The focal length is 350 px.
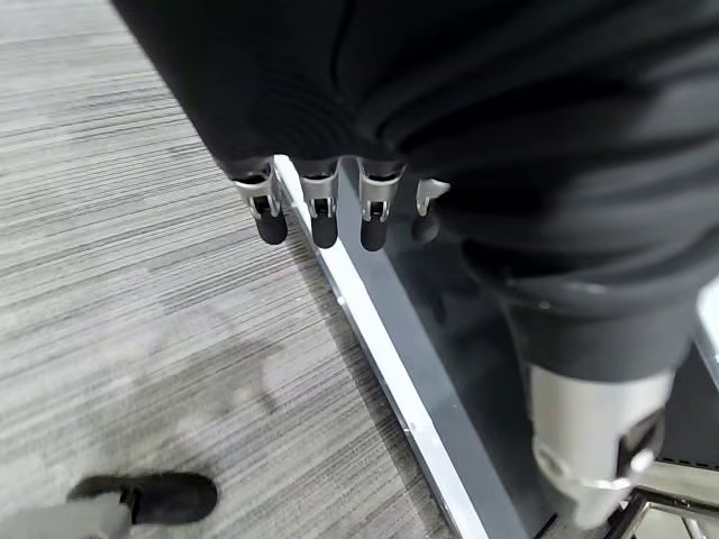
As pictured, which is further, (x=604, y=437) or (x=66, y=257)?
(x=66, y=257)

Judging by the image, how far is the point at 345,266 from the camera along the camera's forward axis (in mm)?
510

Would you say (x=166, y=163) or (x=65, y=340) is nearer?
(x=65, y=340)

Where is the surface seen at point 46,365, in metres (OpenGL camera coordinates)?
(-0.436, -0.104, -0.477)

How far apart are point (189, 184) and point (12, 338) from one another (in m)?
0.327

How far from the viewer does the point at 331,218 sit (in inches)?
7.75

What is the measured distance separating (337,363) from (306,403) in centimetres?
8.7

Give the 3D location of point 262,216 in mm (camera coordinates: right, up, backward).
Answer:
(-46, 32, -154)

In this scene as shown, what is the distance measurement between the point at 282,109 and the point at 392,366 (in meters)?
0.471

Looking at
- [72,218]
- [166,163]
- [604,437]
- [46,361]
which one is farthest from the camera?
[166,163]

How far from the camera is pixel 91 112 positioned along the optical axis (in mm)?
563

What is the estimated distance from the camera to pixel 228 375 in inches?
22.04

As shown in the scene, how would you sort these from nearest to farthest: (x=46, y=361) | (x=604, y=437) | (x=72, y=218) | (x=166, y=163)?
1. (x=604, y=437)
2. (x=46, y=361)
3. (x=72, y=218)
4. (x=166, y=163)

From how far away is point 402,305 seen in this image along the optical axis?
53.4 cm

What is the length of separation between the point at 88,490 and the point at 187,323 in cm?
24.9

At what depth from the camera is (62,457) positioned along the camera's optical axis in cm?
46.4

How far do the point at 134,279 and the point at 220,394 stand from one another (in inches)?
8.73

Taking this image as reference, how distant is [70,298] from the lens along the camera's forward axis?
504 millimetres

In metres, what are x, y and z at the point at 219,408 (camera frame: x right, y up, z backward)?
(-0.228, -0.185, -0.545)

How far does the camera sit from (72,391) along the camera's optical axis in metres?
0.483

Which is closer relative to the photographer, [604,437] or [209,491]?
[604,437]

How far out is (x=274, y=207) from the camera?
0.499 ft

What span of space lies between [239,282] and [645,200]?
609mm
